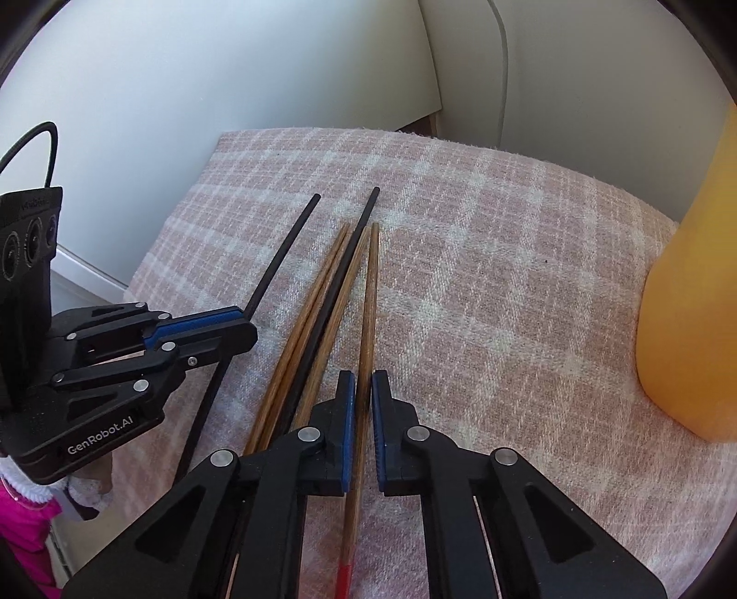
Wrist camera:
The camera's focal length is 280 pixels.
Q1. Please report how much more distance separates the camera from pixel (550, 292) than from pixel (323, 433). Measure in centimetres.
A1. 4.7 cm

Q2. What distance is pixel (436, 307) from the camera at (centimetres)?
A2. 13.6 cm

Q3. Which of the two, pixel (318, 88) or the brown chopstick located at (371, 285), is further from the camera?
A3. Pixel (318, 88)

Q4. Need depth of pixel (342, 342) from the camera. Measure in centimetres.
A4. 14.3 cm

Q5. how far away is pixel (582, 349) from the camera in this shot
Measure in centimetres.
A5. 10.5 cm

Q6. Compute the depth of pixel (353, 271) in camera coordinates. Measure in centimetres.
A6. 15.4 cm

